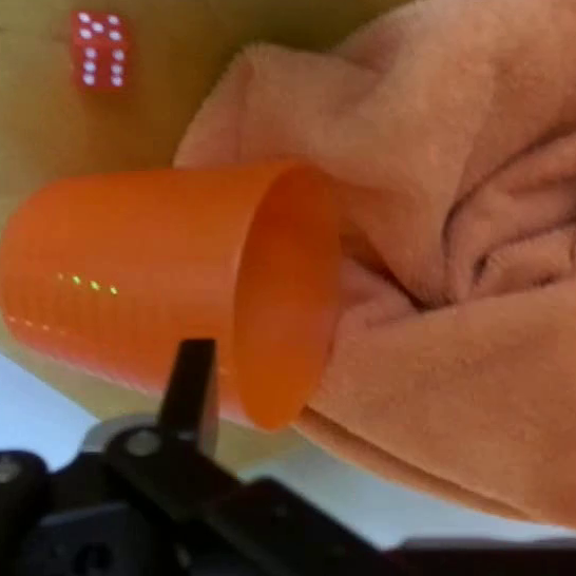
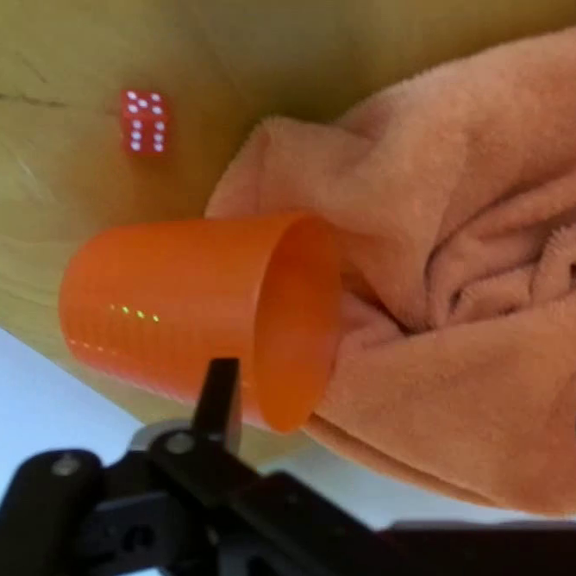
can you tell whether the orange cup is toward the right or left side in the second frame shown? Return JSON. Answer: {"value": "left"}
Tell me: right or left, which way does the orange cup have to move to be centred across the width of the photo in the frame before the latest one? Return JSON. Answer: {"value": "right"}
